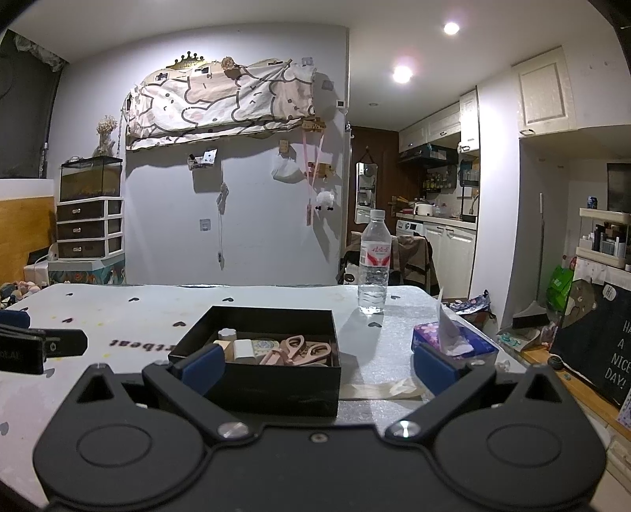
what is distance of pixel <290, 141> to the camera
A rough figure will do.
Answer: 49 in.
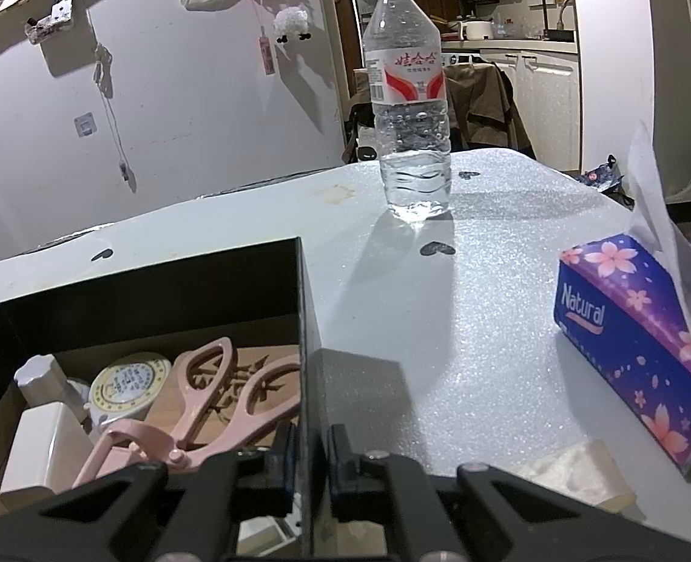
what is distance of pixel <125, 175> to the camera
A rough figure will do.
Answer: 42 in.
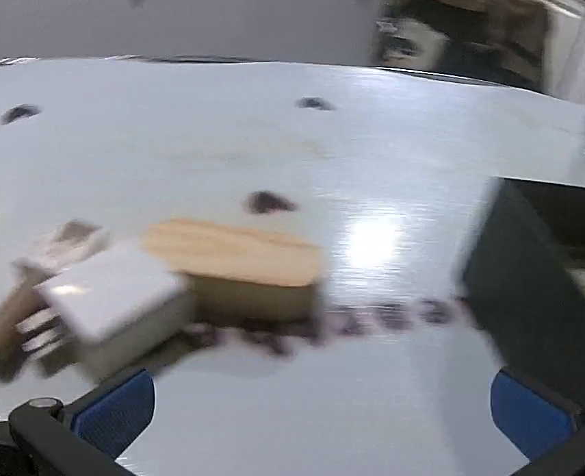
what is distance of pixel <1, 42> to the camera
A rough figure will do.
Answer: 36 in.
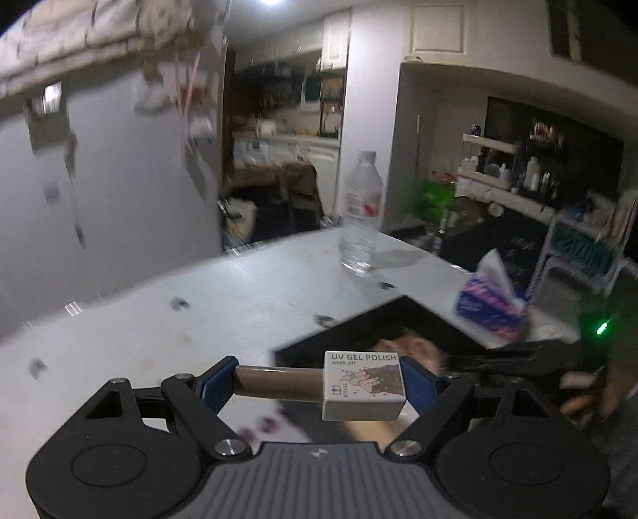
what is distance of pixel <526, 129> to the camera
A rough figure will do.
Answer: 49 in.
